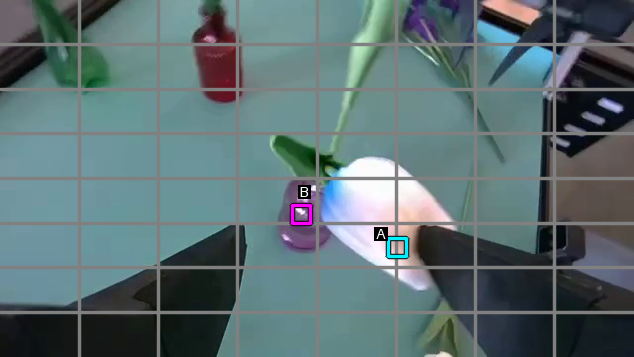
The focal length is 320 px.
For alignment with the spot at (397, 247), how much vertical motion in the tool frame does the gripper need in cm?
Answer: Down by 0.8 cm.
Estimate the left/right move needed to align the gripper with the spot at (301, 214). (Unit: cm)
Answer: Left by 2.8 cm.
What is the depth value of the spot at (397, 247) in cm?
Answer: About 11.8 cm.
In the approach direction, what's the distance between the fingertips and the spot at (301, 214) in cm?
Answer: About 18.2 cm.
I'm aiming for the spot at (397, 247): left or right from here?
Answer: Right.
